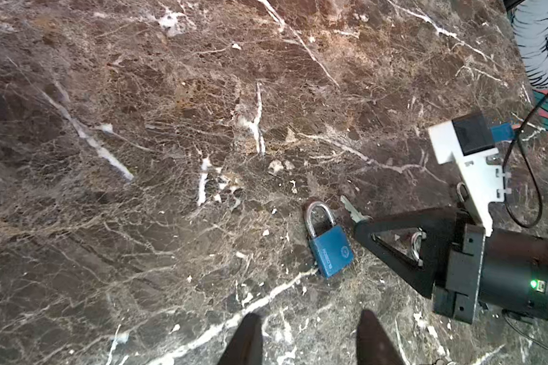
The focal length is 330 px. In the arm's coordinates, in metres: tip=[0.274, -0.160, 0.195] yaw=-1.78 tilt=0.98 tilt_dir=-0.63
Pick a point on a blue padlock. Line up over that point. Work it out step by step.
Blue padlock: at (329, 245)
Spot straight below the gripper: (169, 306)
Error right in the picture ≈ 0.131 m
Error up in the picture ≈ 0.044 m
Picture right, in the arm's axes = (cos(yaw), sin(yaw)) = (cos(-1.78), sin(-1.78)) = (-0.208, -0.978)
Picture up, in the arm's axes = (-sin(yaw), cos(yaw)) = (0.978, -0.208)
Move = error right × picture right + error up × picture up = 0.131 × (-0.208, -0.978) + 0.044 × (0.978, -0.208) = (0.016, -0.137) m
Goal = tip + move = (0.274, -0.160) + (0.016, -0.137) = (0.290, -0.297) m
Length of the move = √(0.016² + (-0.137)²) = 0.138 m
Lined up already (within 0.02 m)? 0.138 ≥ 0.02, so no
